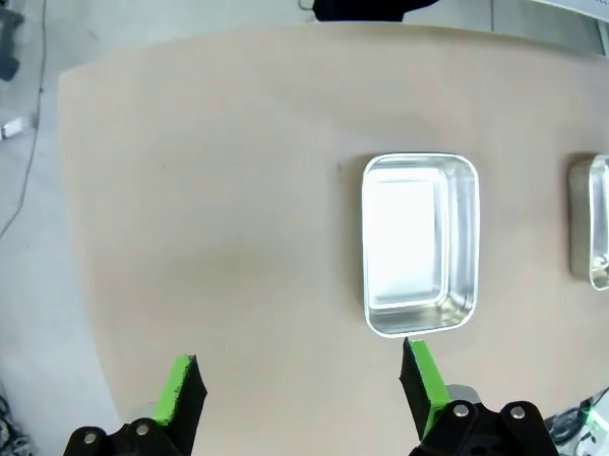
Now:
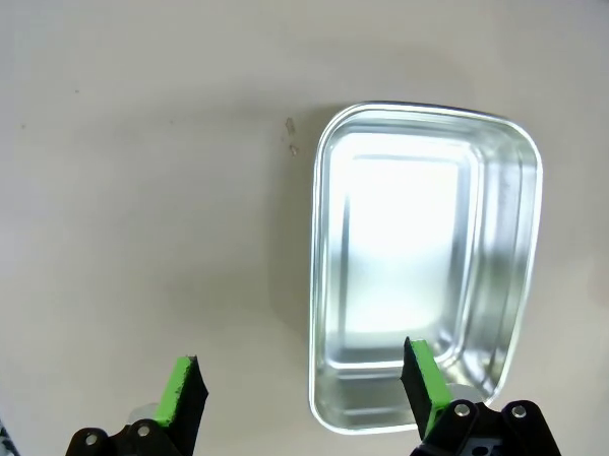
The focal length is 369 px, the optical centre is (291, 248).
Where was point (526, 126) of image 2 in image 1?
[473, 156]
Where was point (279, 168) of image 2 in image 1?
[335, 190]
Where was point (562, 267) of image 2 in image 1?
[508, 241]
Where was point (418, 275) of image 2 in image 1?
[416, 249]
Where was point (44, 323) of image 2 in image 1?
[172, 298]
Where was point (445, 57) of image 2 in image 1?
[423, 121]
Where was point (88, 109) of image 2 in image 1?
[216, 155]
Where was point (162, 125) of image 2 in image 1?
[266, 166]
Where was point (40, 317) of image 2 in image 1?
[169, 294]
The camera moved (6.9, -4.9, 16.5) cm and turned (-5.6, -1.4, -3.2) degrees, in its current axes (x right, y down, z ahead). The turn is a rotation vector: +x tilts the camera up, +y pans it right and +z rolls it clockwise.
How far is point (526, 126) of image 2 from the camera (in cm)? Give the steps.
In image 1: (473, 156)
Lens distortion: too large to triangulate
Depth by eye ~ 21.5 cm
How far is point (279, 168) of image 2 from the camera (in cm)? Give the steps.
In image 1: (335, 190)
Lens distortion: small
Corrected for the turn = (335, 190) rotated by (5.6, 1.4, 3.2) degrees = (349, 155)
Shift in x = 349 - 279 = 70 px
Pixels from centre = 349 - 291 = 58 px
Depth = (focal length * move right - pixels from centre * move ahead) / shift = (369 * 6.9 - 58 * 16.5) / 70 = (2546.1 - 957) / 70 = 1589.1 / 70 = 22.7 cm
